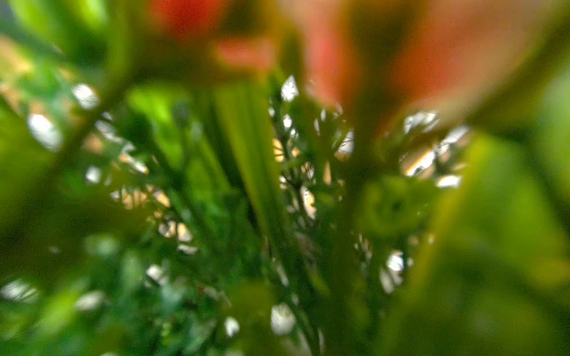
Input: the depth at the surface at (373, 299)? Reply in plain English.
Output: 8.9 cm or so.
Input: What depth does the camera see the surface at (421, 344) at? Reply in plain English.
Output: 5.8 cm.
Input: The surface at (373, 299) and the surface at (47, 126): distance? Reply in plain English.
Output: I'd say 13.5 cm.
Input: 4 cm — is the surface at (414, 344) closer than that to the camera? True or false?
Output: False.
Input: Need depth of the surface at (182, 335) from the camera. Reply in plain English.
Output: Roughly 6.8 cm from the viewpoint.
Input: Tell me how far into the scene the surface at (47, 126) sits, measured from the camera. Reply in plain English.
Output: The depth is 6.3 cm.
Input: Compute the depth of the surface at (419, 140) in camera coordinates. Reply in plain English.
Output: Around 6.2 cm.
Input: Say the depth of the surface at (380, 340). Reply in plain English.
Output: It's about 6.3 cm away.
